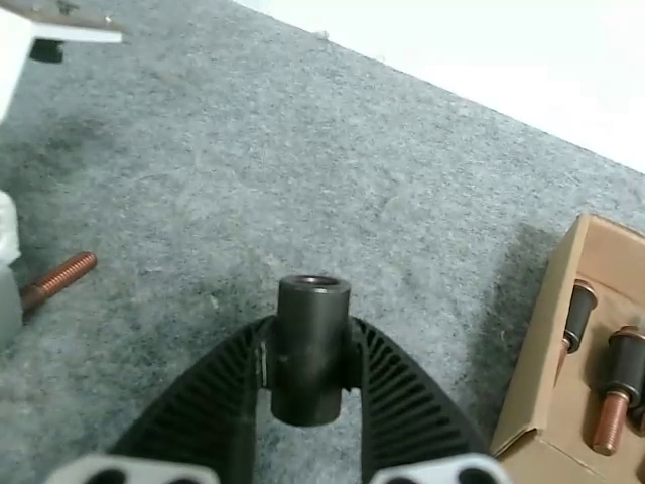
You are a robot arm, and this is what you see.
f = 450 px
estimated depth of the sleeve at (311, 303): 4.7 in
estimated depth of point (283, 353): 4.8 in
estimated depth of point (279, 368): 4.8 in
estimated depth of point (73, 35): 5.9 in
